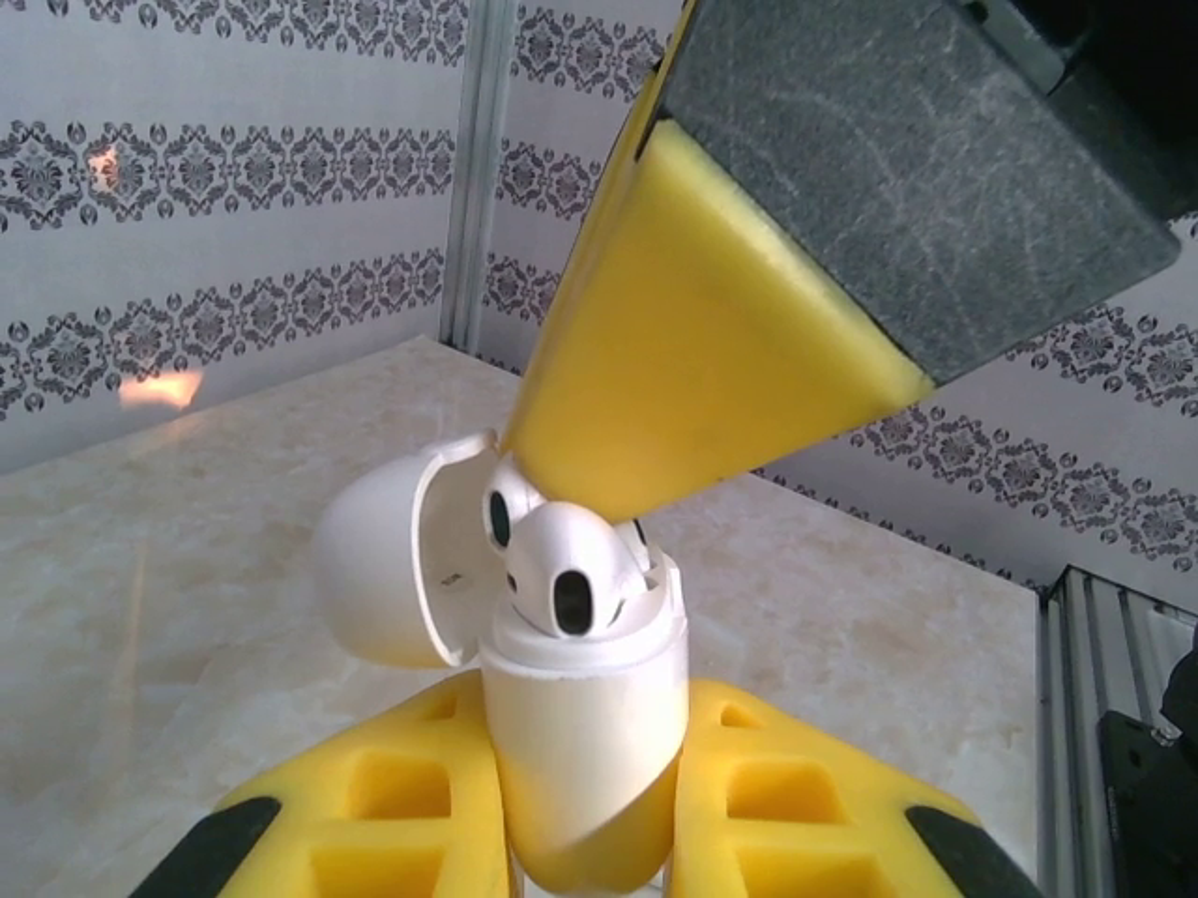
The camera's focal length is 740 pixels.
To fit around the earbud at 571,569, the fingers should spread 14 millimetres.
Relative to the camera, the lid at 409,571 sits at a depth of 66 millimetres.
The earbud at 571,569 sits 68 millimetres from the camera.
